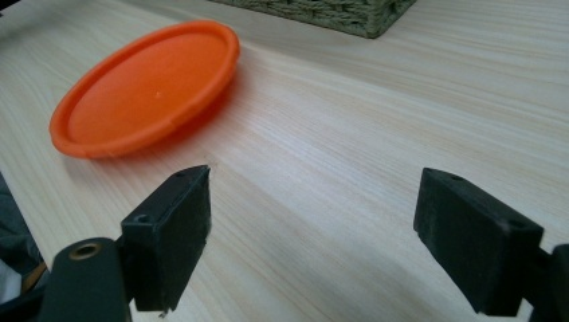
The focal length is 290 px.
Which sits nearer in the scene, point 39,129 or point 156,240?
point 156,240

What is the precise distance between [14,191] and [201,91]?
157 mm

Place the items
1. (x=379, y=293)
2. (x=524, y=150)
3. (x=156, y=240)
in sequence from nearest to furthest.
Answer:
(x=156, y=240), (x=379, y=293), (x=524, y=150)

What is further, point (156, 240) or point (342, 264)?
point (342, 264)

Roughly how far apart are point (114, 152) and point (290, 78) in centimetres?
12.6

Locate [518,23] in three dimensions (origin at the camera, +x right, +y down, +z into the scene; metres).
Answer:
(0.155, -0.091, 0.191)

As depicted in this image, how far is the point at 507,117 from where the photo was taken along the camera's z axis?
151 millimetres

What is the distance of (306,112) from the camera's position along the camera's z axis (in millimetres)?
187

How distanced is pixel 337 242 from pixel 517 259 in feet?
0.256

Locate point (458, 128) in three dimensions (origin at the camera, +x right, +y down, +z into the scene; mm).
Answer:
(93, -17, 155)

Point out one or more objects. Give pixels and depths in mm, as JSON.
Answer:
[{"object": "plate", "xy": [146, 86], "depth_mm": 239}, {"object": "table", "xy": [375, 134], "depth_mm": 164}, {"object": "basket", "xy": [329, 14], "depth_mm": 226}]

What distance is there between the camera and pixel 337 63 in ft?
0.686

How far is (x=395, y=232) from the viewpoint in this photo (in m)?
0.130

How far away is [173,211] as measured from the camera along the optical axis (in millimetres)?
69

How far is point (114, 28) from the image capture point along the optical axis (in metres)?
0.342

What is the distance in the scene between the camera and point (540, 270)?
60 mm

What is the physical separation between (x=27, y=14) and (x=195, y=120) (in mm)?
466

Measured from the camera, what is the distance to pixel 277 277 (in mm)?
131
